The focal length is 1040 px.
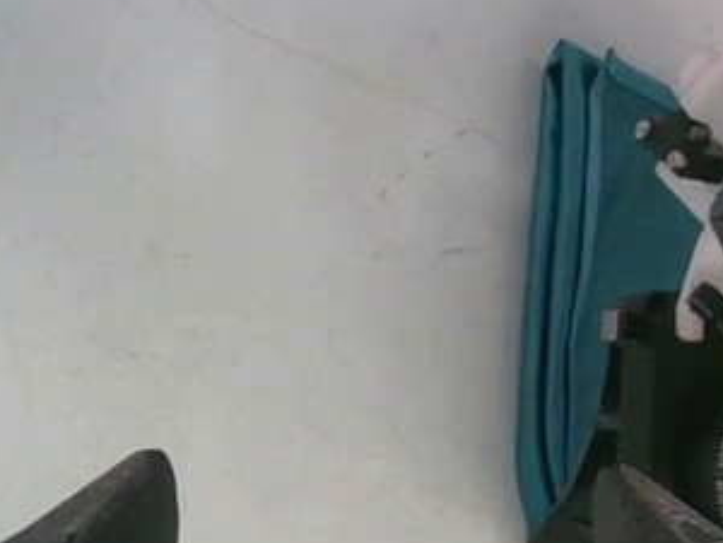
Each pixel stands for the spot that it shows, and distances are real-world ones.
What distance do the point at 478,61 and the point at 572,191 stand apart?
0.06 m

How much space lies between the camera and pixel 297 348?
13.93 inches

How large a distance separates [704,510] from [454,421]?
0.12 m

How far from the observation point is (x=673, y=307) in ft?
0.97

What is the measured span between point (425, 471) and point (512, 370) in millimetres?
55

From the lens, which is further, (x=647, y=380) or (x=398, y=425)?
(x=398, y=425)

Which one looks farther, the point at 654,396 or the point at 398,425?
the point at 398,425

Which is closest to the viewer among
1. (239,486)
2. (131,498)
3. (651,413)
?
(131,498)

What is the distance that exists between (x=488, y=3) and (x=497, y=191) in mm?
78

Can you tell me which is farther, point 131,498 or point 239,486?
point 239,486

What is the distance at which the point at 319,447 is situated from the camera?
1.148ft

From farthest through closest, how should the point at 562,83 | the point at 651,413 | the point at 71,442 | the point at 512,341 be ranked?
the point at 562,83 > the point at 512,341 > the point at 71,442 > the point at 651,413

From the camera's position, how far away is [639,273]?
0.43 meters

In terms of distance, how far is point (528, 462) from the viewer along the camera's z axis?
0.38 metres

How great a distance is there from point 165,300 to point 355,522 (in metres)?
0.10

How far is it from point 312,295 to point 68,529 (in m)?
0.25

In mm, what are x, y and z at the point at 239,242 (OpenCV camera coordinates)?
(-41, -9, 353)

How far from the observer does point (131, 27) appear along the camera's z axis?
0.35m

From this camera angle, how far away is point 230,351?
1.123 ft

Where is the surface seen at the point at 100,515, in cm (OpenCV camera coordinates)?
(-3.0, 2.8, 11.9)

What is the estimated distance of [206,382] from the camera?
1.104ft

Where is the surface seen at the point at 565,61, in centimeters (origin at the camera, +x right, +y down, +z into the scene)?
(8.2, -8.4, 42.5)

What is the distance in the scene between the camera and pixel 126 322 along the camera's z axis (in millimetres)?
328
